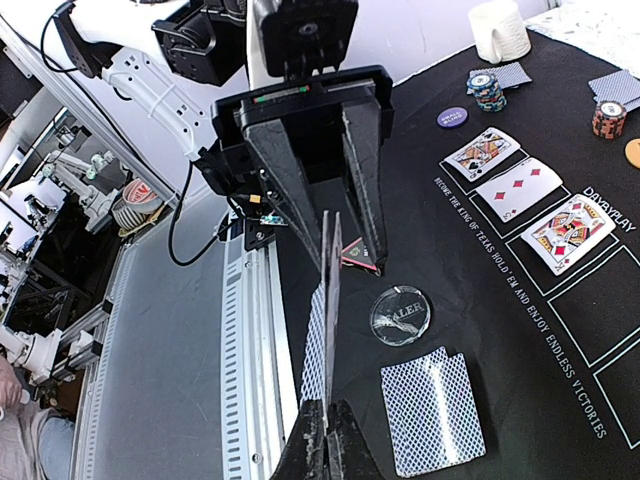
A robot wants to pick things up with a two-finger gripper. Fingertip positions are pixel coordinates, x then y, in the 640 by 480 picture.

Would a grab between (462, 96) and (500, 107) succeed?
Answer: Yes

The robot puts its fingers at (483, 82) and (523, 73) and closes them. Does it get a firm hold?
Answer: No

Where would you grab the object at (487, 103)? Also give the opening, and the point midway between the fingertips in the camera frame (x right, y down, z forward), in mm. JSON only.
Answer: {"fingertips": [[465, 101], [508, 92]], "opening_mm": 66, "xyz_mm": [230, -197, 410]}

